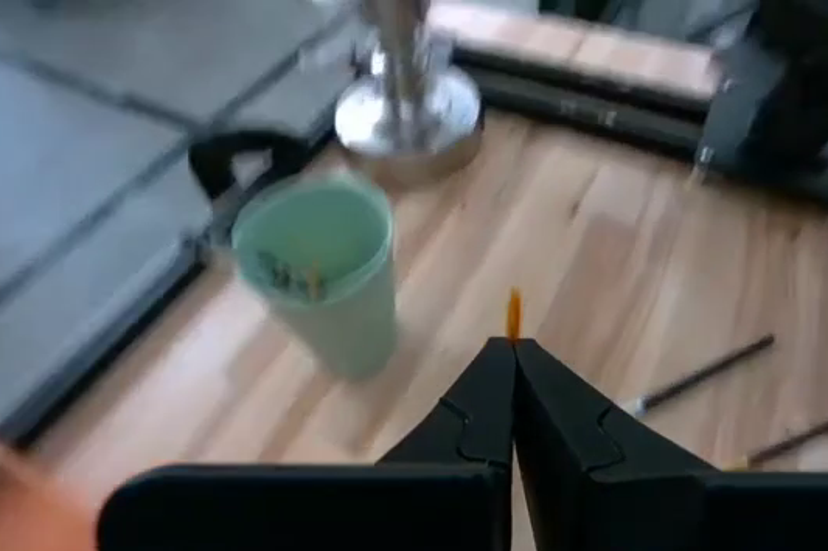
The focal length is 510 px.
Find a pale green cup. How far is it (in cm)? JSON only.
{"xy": [314, 224], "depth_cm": 28.7}
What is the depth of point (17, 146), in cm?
187.2
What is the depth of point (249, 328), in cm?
35.0
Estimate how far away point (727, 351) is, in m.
0.322
